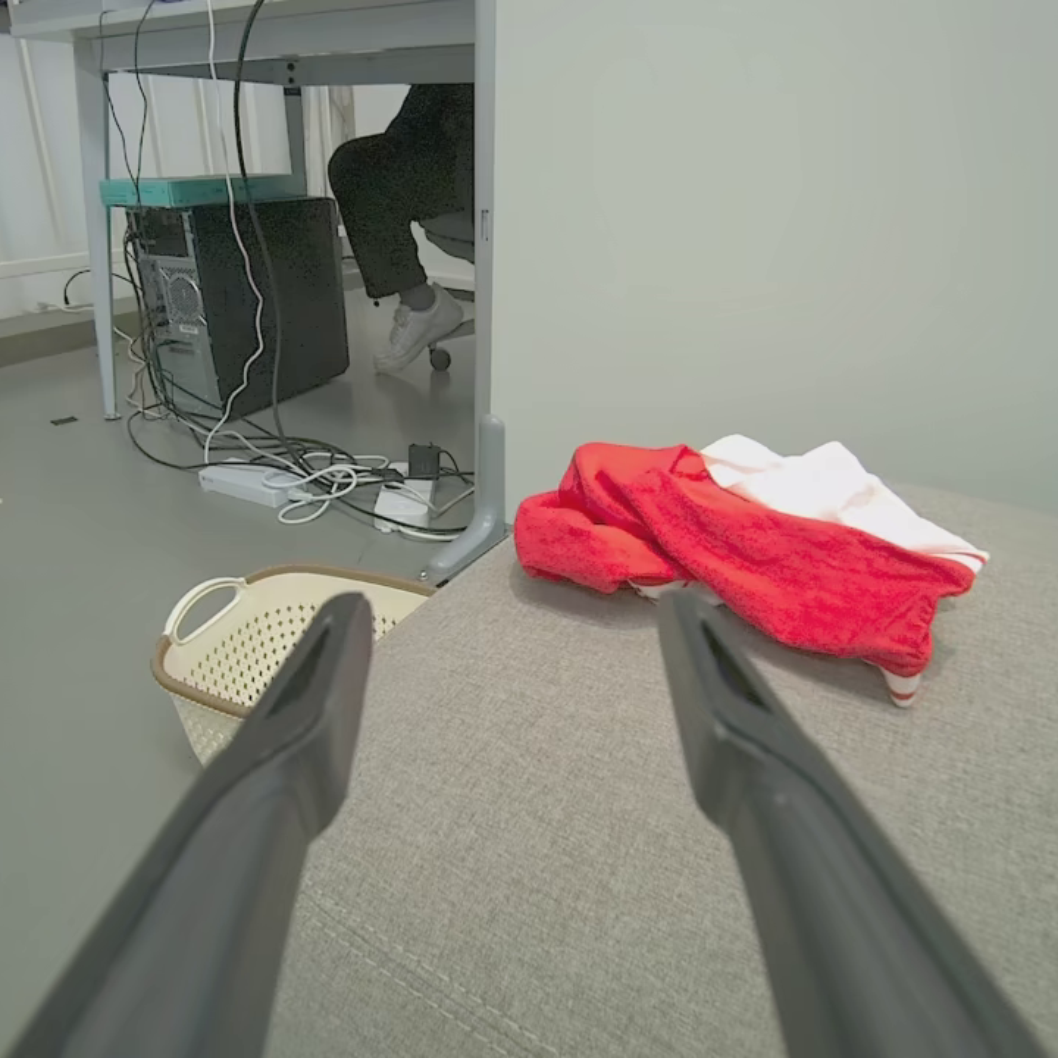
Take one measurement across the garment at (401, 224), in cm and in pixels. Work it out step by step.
Actual size: about 42.7 cm
Opposite edges: (401, 108), (401, 290)
Size in pixels = 290 - 108 = 182 px
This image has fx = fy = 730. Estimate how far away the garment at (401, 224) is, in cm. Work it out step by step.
Distance = focal length * actual size / size in pixels = 730 * 42.7 / 182 = 171.3 cm
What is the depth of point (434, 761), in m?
0.279
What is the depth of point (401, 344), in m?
2.048
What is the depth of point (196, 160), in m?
2.104
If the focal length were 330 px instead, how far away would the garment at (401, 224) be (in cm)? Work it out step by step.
Distance = focal length * actual size / size in pixels = 330 * 42.7 / 182 = 77.4 cm
